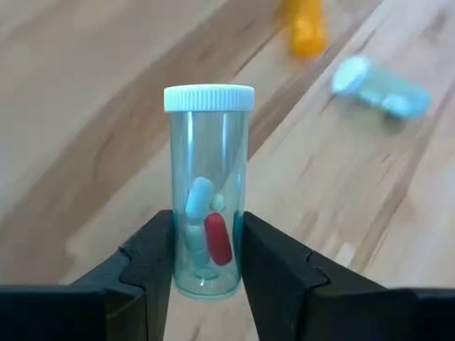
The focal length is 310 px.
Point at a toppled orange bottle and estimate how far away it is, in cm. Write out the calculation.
Position in the image: (307, 19)
Endpoints: (290, 28), (325, 27)
Size in the image = √((325 − 290)² + (28 − 27)²) = 35 px
Physical size ≈ 2.4 cm
Depth = focal length × physical size / size in the image = 310 × 2.4 / 35 = 21.3 cm
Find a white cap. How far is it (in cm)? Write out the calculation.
Position in the image: (197, 98)
Endpoints: (164, 98), (253, 98)
Size in the image = 253 − 164 = 89 px
Physical size ≈ 2.7 cm
Depth = focal length × physical size / size in the image = 310 × 2.7 / 89 = 9.4 cm
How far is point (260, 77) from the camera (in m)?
0.219
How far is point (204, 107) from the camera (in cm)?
8.8
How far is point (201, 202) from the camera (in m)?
0.093
